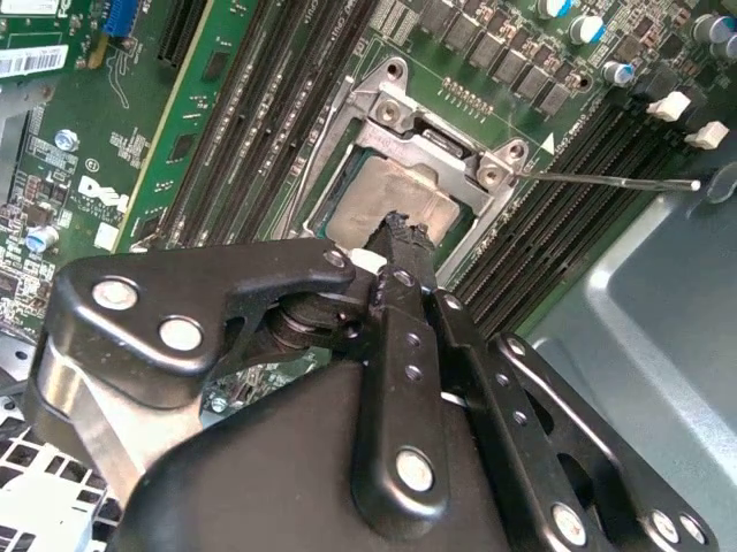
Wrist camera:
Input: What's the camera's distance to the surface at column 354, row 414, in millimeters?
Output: 75
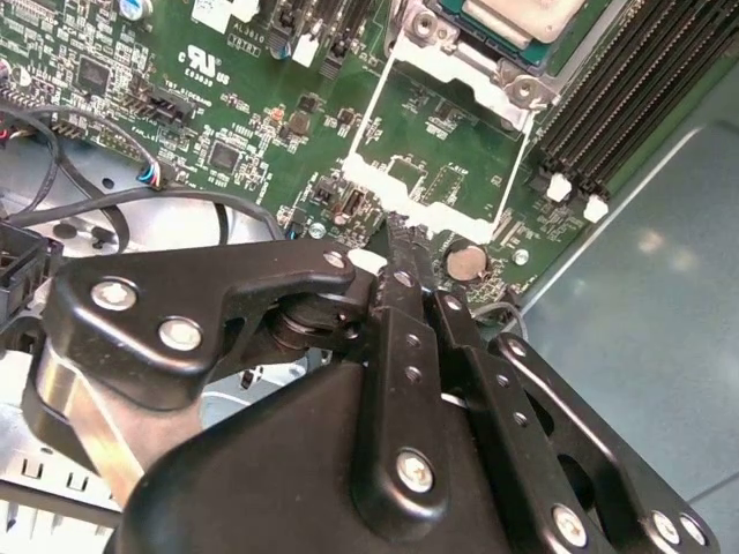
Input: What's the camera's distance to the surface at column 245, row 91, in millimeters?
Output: 185
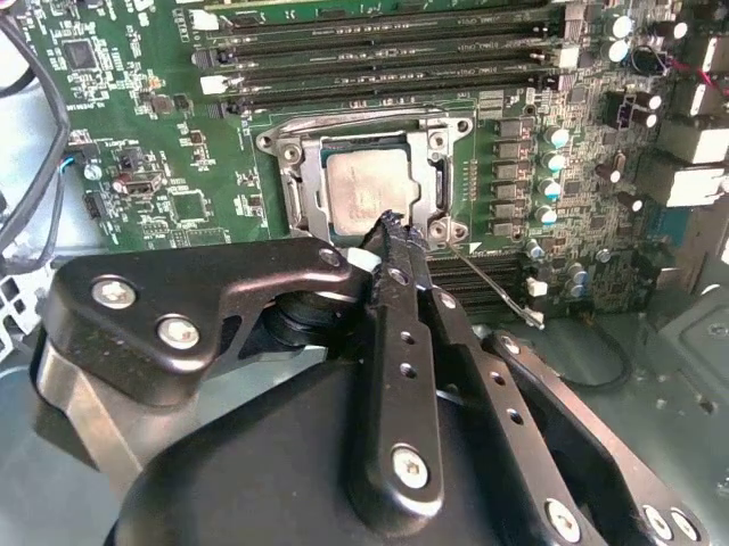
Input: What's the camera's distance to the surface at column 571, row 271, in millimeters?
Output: 252
